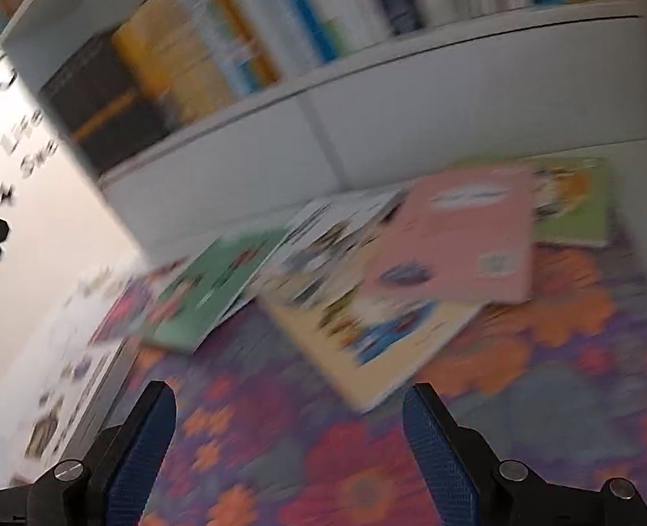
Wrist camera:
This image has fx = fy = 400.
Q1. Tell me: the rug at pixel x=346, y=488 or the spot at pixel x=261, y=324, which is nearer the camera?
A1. The rug at pixel x=346, y=488 is closest.

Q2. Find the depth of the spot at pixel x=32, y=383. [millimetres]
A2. 607 mm.

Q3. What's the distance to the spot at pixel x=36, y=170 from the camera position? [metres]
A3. Close to 1.566 m.

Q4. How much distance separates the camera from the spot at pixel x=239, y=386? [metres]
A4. 0.387 m or so.

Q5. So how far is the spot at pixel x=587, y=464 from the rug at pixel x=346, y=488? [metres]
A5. Looks like 0.173 m.

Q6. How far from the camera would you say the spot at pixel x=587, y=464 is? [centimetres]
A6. Approximately 19.8 cm.

